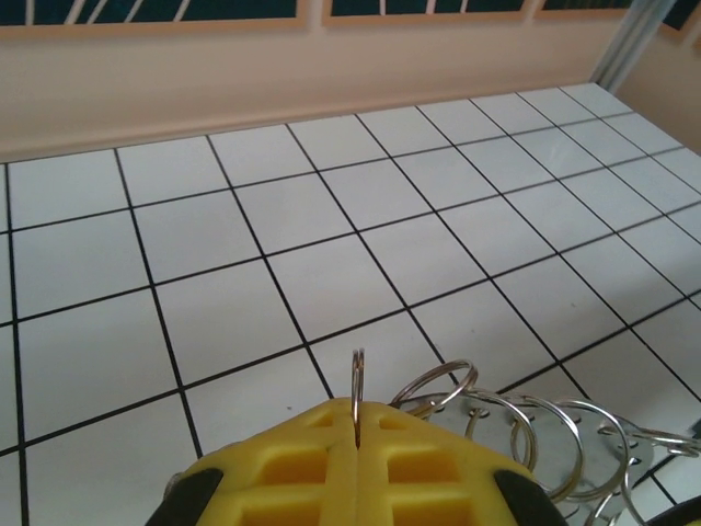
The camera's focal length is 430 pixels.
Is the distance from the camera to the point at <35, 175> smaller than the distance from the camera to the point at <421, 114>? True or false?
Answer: true
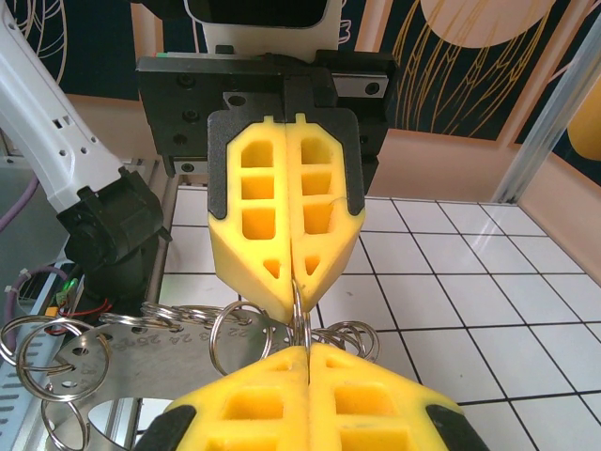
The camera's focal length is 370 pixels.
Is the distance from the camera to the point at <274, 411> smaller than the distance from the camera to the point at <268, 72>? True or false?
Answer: true
